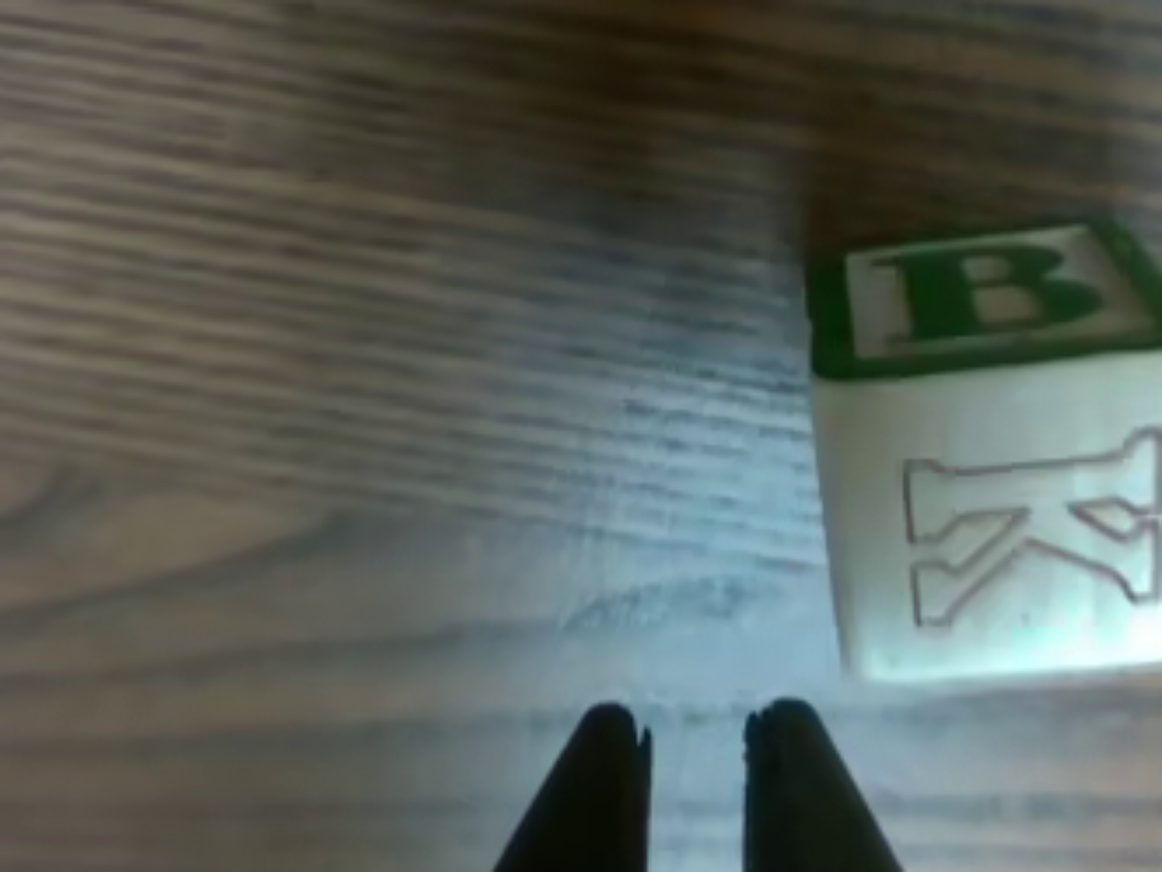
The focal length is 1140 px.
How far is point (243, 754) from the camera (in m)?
0.151
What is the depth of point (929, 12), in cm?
10.1
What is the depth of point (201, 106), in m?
0.111
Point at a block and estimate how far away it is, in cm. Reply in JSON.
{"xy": [1013, 383], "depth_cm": 8.3}
